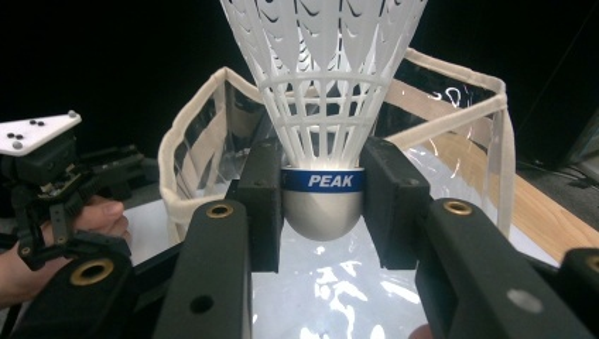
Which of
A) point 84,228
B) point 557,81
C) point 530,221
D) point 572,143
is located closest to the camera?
point 84,228

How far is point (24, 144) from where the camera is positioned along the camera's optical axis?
9.52 inches

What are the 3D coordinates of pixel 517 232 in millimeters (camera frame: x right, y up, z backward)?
(258, -73, -357)

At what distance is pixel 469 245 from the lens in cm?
6.2

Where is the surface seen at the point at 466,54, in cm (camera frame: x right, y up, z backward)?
(62.8, 43.2, -113.4)

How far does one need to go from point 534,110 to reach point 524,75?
0.567ft

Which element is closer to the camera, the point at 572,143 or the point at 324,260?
the point at 324,260

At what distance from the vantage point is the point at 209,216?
0.234 ft

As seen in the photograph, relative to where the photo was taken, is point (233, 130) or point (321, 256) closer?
point (233, 130)

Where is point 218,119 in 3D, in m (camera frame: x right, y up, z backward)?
(-0.072, 0.046, -0.277)

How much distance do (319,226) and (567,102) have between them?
4.937 feet

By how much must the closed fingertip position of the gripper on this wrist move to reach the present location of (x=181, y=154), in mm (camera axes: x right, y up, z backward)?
(-89, 19, -97)

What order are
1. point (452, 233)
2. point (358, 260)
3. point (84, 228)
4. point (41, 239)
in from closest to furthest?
point (452, 233), point (41, 239), point (84, 228), point (358, 260)

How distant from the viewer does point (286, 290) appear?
1.060 feet

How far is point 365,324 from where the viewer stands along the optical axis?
290mm

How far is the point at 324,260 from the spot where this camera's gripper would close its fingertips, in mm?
254

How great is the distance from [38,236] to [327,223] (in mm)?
275

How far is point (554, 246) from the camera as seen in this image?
363mm

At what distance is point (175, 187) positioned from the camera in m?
0.15

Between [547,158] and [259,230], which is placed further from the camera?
[547,158]

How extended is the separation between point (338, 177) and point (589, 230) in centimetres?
45.4

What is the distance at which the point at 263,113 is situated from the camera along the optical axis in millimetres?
269

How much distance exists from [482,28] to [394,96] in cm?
101.4

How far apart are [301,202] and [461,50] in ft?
4.21

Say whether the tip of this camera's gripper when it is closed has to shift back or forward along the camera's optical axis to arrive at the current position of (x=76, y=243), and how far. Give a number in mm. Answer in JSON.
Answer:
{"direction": "forward", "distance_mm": 132}

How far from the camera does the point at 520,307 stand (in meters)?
0.05

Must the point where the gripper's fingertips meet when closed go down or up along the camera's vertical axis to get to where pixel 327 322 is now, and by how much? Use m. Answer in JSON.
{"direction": "down", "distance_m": 0.138}
